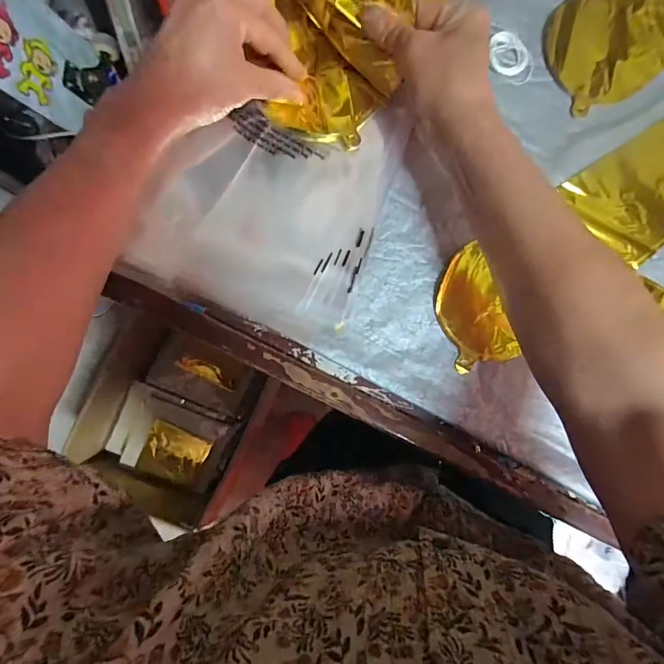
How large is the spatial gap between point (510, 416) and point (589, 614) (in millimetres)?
165

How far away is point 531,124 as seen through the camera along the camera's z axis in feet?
1.271

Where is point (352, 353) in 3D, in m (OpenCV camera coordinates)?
(0.018, 0.019, 0.354)

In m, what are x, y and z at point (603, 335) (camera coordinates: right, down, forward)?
(0.165, 0.002, 0.248)

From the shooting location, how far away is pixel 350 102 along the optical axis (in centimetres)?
35.9

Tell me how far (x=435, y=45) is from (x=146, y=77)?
19.6cm

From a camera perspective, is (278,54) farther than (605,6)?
No

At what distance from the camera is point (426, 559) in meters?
0.272

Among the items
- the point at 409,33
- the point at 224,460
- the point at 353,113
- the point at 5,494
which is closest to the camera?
the point at 5,494

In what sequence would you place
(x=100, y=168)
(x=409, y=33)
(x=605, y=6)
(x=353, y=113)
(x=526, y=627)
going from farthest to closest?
1. (x=605, y=6)
2. (x=353, y=113)
3. (x=409, y=33)
4. (x=100, y=168)
5. (x=526, y=627)

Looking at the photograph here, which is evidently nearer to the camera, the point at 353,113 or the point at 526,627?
the point at 526,627

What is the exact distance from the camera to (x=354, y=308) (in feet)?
1.176

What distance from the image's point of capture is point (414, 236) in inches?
14.54

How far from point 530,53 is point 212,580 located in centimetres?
49.9

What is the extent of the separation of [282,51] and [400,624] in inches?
15.94

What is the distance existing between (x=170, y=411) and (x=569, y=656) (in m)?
0.831

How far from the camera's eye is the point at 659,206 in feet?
1.281

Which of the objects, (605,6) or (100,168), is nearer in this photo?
(100,168)

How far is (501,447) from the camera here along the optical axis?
1.168ft

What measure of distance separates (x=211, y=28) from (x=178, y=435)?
31.20 inches

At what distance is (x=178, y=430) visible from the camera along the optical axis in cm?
89.2

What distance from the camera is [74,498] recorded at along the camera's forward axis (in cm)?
22.5

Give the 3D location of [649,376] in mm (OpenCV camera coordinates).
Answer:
(183, 25, 236)
